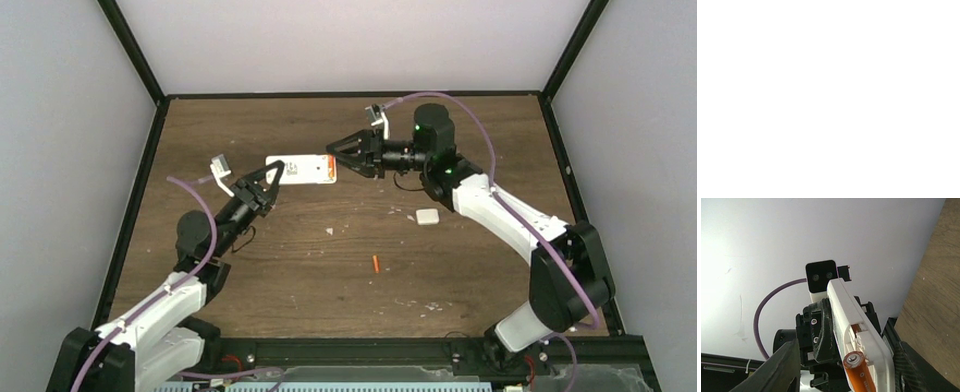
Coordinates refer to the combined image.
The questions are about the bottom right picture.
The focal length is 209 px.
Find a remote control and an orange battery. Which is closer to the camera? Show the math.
Remote control: pixel (852, 311), depth ≈ 13.6 cm
Orange battery: pixel (861, 380), depth ≈ 9.7 cm
Depths: 9.7 < 13.6
Closer to the camera: orange battery
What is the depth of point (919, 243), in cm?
68.9
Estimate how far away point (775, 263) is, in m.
0.653
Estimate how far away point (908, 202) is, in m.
0.640
